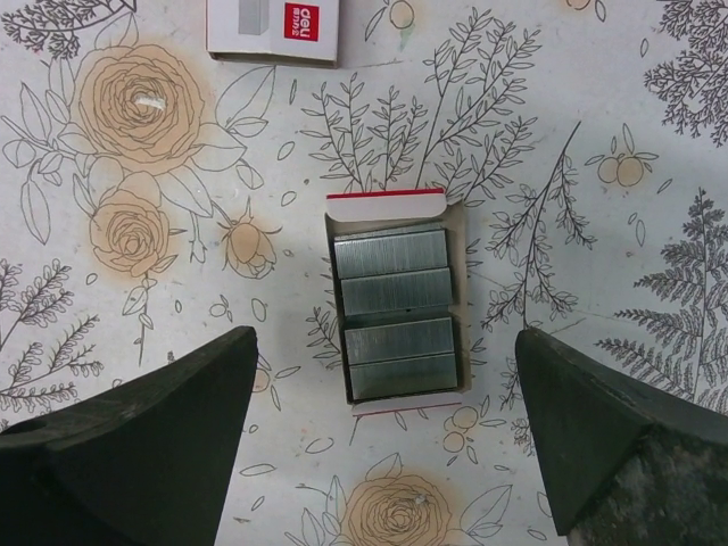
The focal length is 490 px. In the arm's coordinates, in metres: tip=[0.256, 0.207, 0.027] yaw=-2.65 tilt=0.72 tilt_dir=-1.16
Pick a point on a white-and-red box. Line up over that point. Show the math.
White-and-red box: pixel (361, 213)
Spot straight below the gripper: (382, 326)
Offset right in the image ≈ -0.006 m
Offset up in the image ≈ 0.037 m
Image right, in the arm's axes = (cos(yaw), sin(yaw)) = (cos(-2.65), sin(-2.65)) = (-0.882, -0.472)
Image up, in the arm's axes = (-sin(yaw), cos(yaw)) = (0.472, -0.882)
Move = offset right × image right + offset up × image up = -0.006 × (-0.882, -0.472) + 0.037 × (0.472, -0.882) = (0.023, -0.030) m
New position = tip + move = (0.256, 0.207) + (0.023, -0.030) = (0.279, 0.177) m
Length of the move = √(0.023² + (-0.030)²) = 0.038 m
Lined up before moving (within 0.02 m)? 0.038 ≥ 0.02, so no
